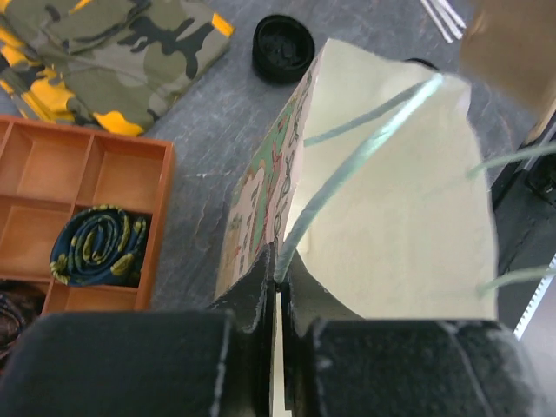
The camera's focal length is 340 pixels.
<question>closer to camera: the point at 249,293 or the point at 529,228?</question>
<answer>The point at 249,293.</answer>
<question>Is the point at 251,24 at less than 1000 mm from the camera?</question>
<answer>Yes.</answer>
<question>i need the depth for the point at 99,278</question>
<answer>332 mm.</answer>
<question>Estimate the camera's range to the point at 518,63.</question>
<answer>134 mm.</answer>
